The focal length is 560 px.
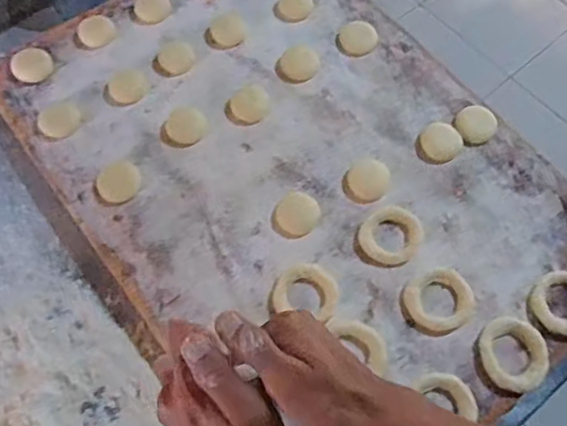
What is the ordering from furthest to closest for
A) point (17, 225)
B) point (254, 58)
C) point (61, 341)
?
1. point (254, 58)
2. point (17, 225)
3. point (61, 341)

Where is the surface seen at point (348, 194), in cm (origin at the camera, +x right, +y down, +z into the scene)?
(6.5, -1.8, 57.1)

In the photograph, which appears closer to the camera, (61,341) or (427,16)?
(61,341)

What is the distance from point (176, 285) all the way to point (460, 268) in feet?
0.885

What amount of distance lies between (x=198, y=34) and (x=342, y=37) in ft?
0.548

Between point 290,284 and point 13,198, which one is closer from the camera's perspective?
point 290,284

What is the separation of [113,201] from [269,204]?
0.157 m

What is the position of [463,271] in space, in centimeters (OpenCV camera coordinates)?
(17.1, 5.6, 53.9)

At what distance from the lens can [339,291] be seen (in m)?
0.527

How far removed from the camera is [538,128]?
1746 millimetres

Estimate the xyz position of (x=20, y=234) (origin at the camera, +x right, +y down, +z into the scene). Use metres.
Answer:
(-0.269, 0.022, 0.577)

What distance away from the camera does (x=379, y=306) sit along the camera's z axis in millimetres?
524

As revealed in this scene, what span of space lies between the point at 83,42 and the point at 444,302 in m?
0.488

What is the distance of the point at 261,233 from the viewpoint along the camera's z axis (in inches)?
21.82

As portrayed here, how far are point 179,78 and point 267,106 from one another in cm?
10.4

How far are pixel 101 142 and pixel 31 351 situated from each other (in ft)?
0.718

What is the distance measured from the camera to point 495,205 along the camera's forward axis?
1.862 ft

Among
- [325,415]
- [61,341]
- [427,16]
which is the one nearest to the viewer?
[325,415]

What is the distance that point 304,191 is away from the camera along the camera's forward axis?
22.57 inches

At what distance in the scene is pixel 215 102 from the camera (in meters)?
0.614

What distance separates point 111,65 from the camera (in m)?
0.637

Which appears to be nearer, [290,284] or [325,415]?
[325,415]

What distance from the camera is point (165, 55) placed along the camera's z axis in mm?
639
